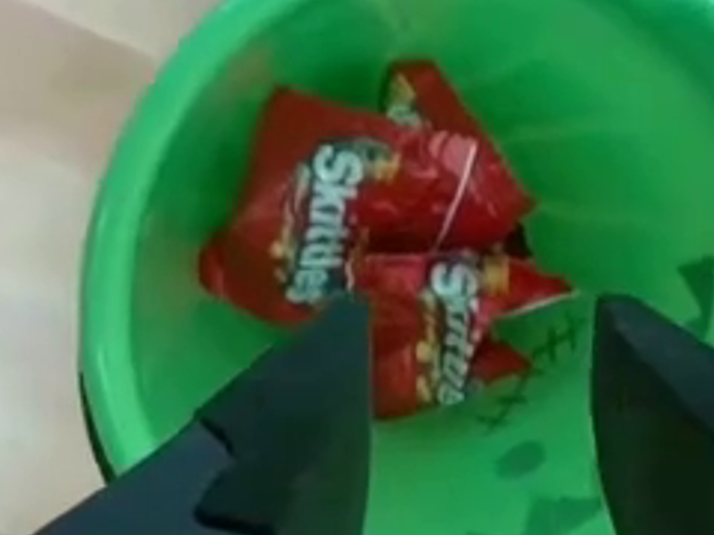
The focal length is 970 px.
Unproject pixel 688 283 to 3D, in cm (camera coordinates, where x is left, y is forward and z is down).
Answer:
(-9.0, 25.8, 0.4)

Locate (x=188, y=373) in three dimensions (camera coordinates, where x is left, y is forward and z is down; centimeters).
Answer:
(4.2, 25.1, 2.6)

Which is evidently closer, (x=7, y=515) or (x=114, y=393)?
(x=114, y=393)

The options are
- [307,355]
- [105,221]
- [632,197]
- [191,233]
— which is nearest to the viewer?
[307,355]

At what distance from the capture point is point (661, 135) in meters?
0.248

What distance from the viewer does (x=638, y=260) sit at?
275 millimetres

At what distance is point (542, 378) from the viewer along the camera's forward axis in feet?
1.004

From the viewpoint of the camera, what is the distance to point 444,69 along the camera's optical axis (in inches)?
11.35

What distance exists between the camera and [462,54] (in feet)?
0.913

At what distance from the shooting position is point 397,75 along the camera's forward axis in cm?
28.9

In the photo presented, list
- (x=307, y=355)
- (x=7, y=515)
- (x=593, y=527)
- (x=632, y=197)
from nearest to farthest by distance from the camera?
(x=307, y=355) < (x=593, y=527) < (x=632, y=197) < (x=7, y=515)

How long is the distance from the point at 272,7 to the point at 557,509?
150mm

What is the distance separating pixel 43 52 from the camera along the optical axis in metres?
0.310

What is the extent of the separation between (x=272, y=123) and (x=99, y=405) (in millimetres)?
115

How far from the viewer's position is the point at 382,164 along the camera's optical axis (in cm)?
28.2

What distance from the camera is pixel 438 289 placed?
28.5 cm

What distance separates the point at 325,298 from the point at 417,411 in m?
0.049

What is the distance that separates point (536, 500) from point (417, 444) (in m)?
0.053

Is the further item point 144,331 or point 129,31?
point 129,31

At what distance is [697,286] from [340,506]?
0.198m

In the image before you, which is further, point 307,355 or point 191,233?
point 191,233

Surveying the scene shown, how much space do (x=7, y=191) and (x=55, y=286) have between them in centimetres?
3.4

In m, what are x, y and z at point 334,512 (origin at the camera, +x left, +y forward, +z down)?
(0.002, 0.077, 0.019)
